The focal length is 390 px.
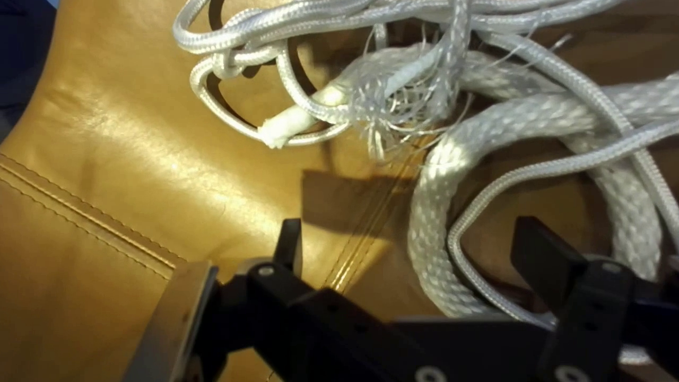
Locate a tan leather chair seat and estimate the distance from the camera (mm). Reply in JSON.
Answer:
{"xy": [149, 175], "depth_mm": 222}

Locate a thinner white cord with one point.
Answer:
(531, 172)

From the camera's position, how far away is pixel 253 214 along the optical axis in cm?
21.7

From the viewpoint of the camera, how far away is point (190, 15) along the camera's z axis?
19.0 centimetres

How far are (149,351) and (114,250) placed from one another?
0.533 feet

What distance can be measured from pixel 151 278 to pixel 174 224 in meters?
0.032

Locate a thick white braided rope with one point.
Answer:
[432,227]

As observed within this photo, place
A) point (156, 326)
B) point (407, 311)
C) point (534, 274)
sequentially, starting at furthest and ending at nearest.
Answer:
point (407, 311) → point (534, 274) → point (156, 326)

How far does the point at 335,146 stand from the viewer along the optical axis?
0.197 meters

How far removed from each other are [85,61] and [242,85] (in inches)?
3.70

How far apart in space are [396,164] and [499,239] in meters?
0.062

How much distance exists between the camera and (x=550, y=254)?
131 mm

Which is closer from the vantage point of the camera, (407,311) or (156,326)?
(156,326)

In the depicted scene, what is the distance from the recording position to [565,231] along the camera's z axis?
18.0 cm

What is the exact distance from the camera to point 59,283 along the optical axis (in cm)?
20.8

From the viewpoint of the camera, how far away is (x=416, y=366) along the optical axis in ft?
0.232

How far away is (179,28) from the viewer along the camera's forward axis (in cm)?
18.5

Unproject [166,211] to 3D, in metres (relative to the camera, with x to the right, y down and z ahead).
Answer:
(-0.098, 0.012, 0.222)

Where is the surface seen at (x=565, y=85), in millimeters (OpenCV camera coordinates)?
(93, -43, 160)

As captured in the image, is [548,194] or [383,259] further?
[383,259]
